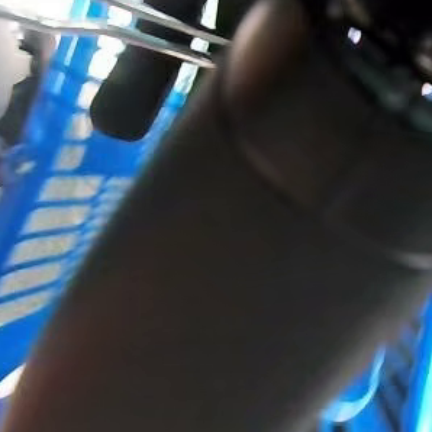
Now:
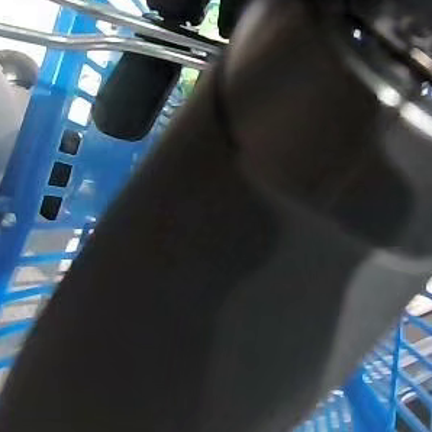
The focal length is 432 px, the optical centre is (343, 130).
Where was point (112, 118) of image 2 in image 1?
moved
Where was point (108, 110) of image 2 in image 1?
moved
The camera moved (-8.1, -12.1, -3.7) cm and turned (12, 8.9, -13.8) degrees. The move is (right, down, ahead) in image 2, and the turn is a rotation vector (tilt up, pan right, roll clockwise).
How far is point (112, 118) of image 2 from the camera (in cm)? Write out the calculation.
In image 1: it moved, so can't triangulate
Depth ≈ 12.1 cm
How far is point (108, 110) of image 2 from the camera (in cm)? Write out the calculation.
In image 1: it moved, so can't triangulate
Depth ≈ 12.1 cm
